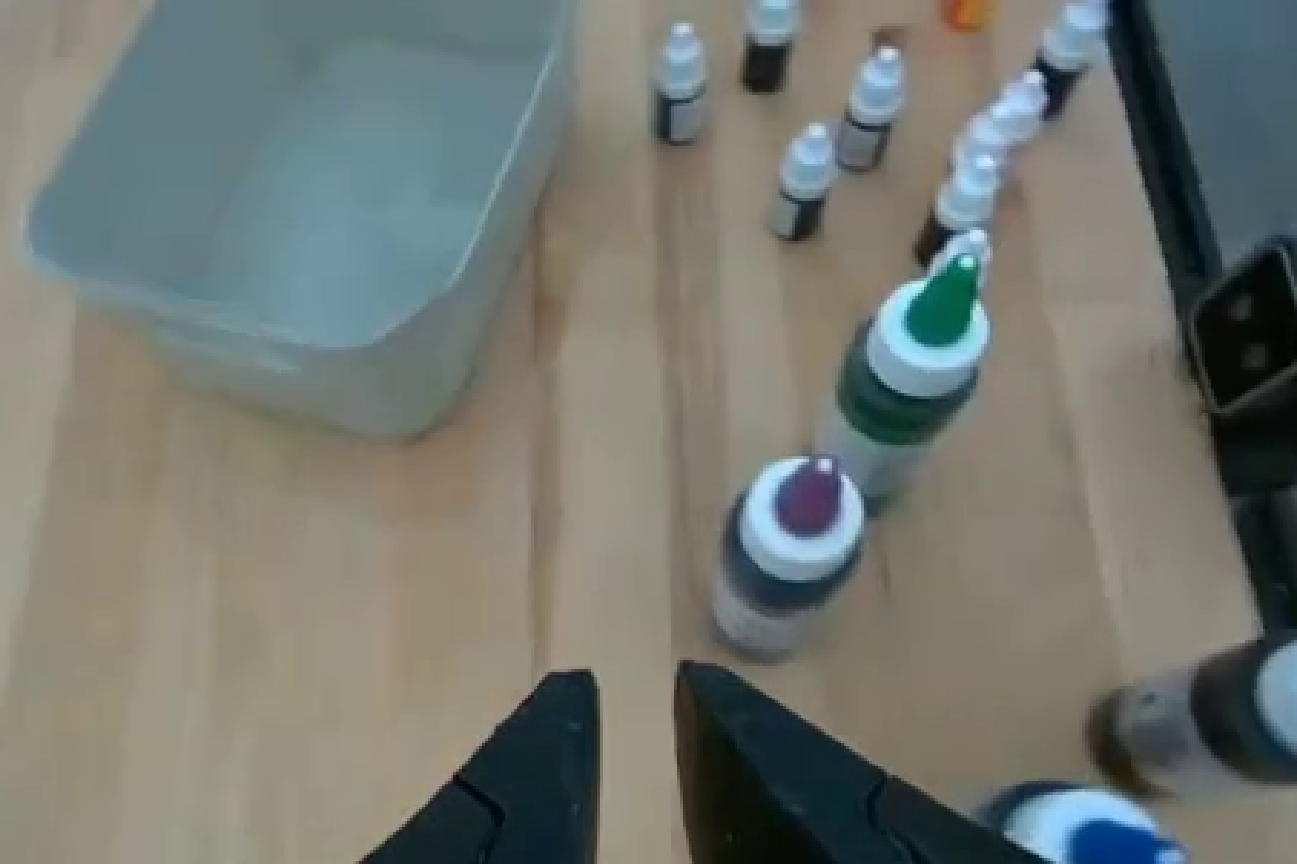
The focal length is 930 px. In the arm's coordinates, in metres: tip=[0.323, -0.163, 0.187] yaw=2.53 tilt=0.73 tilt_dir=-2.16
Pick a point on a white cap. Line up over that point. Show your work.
White cap: pixel (873, 104)
Going straight down, the gripper lands at: (590, 821)
Gap right in the image ≈ 0.108 m
Gap up in the image ≈ 0.247 m
Image right, in the arm's axes = (cos(yaw), sin(yaw)) = (cos(2.53), sin(2.53)) = (-0.819, 0.574)
Image up, in the arm's axes = (-sin(yaw), cos(yaw)) = (-0.574, -0.819)
Move = gap right × image right + gap up × image up = 0.108 × (-0.819, 0.574) + 0.247 × (-0.574, -0.819) = (-0.230, -0.140) m
Goal = tip + move = (0.323, -0.163) + (-0.230, -0.140) = (0.093, -0.303) m
Length of the move = √((-0.230)² + (-0.140)²) = 0.269 m
Lined up to begin with (within 0.02 m)? 0.269 ≥ 0.02, so no
